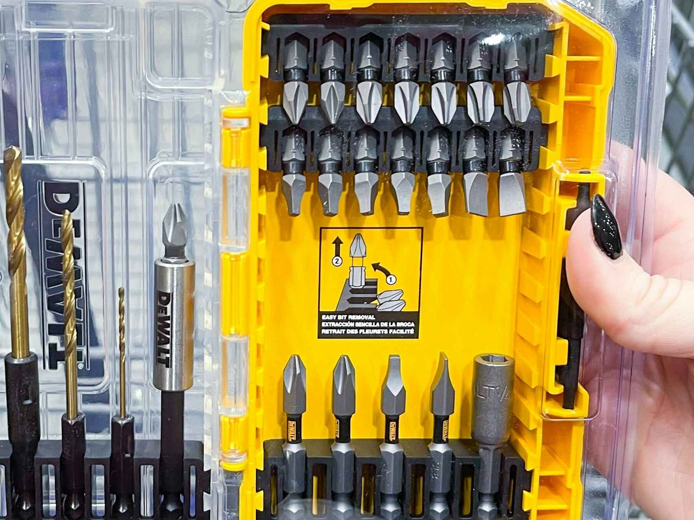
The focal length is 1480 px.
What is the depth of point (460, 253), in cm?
44.8
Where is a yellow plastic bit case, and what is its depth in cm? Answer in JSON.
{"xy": [452, 285], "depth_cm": 45.1}
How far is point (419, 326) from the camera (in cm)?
45.4
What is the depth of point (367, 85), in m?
0.416
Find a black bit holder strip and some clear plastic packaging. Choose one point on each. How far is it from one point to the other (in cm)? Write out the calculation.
Black bit holder strip: at (425, 124), depth ≈ 41.7 cm
Clear plastic packaging: at (220, 144), depth ≈ 43.3 cm
Gap in the image plane ≈ 5.8 cm
Depth gap = 43.3 − 41.7 = 1.6 cm
Distance = √(gap in the image plane² + depth gap²) = √(5.8² + 1.6²) = 6.0 cm
